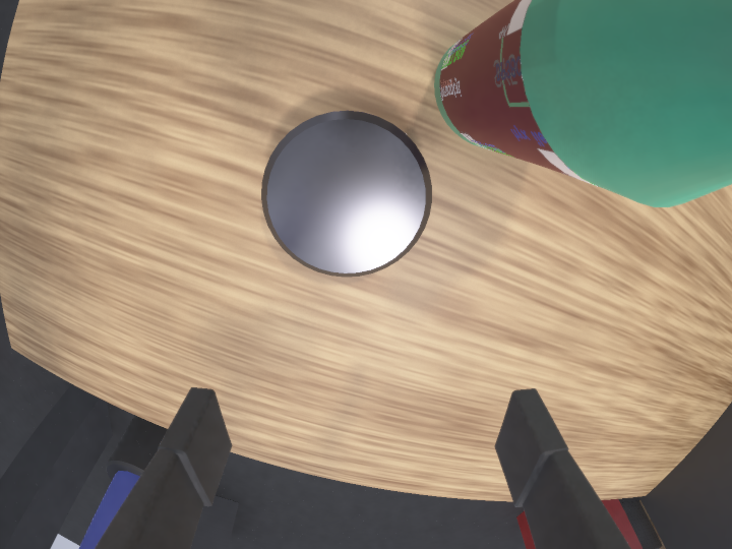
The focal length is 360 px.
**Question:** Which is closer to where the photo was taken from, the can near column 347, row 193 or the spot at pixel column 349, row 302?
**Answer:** The can near column 347, row 193 sits closer.

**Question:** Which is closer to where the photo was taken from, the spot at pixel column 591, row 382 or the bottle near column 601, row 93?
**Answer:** The bottle near column 601, row 93 sits closer.

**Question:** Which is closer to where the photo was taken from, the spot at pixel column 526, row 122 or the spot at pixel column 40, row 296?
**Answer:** The spot at pixel column 526, row 122 sits closer.

